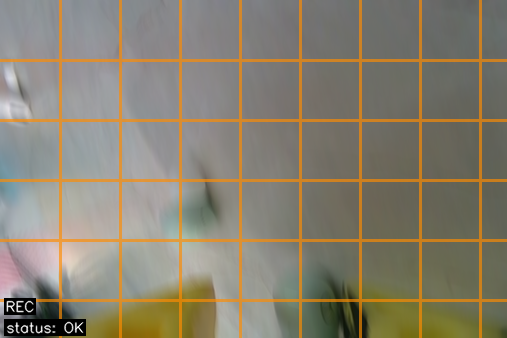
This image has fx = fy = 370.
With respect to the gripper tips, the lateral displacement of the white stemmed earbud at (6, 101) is 165 millimeters to the left.
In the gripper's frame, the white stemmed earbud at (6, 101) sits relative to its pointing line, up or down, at 8 millimeters up.
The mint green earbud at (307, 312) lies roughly 8 millimeters from the fingertips.
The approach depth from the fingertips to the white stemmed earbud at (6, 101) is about 146 millimeters.
